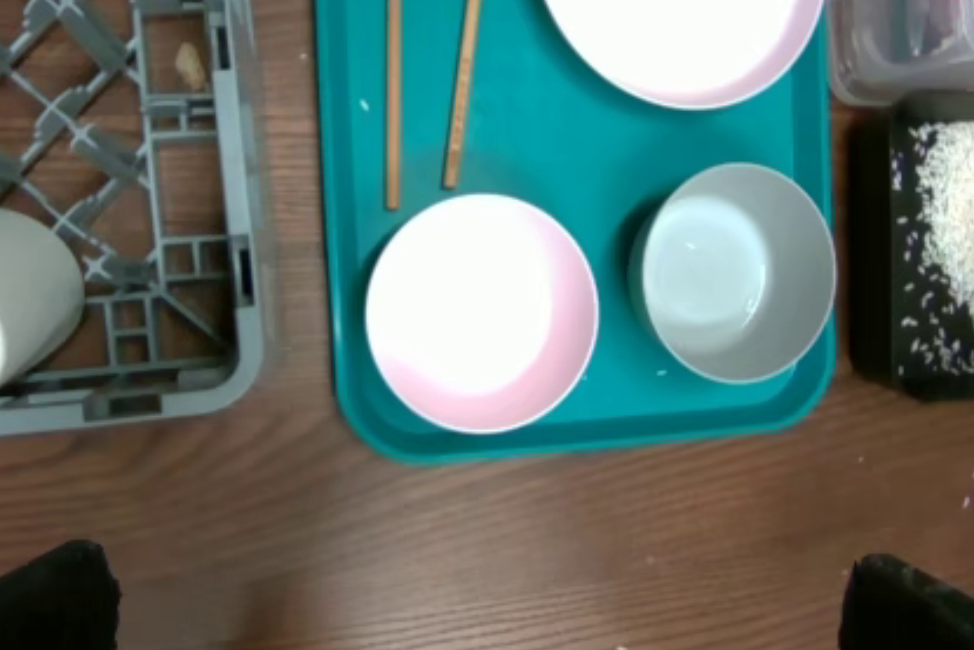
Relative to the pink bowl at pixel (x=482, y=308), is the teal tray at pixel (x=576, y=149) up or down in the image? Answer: up
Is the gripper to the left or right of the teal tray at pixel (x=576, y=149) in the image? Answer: left
